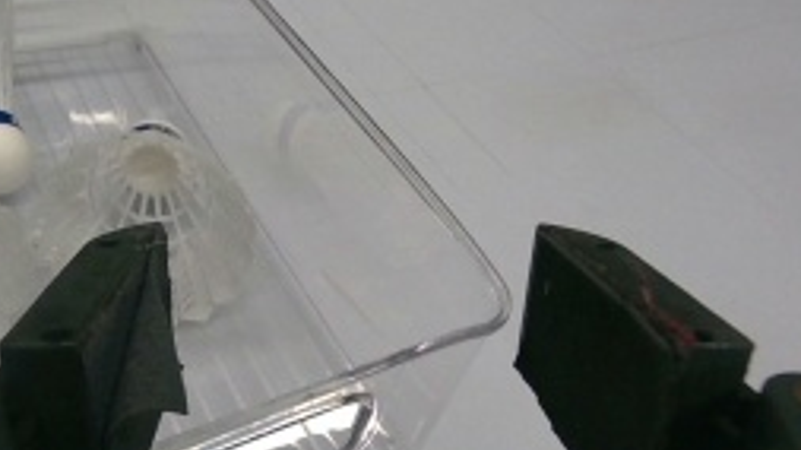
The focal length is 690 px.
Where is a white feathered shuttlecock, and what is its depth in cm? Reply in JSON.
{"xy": [137, 179], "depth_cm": 23.1}
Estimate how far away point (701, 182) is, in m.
0.336
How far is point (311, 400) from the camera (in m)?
0.131
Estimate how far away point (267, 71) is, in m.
0.332
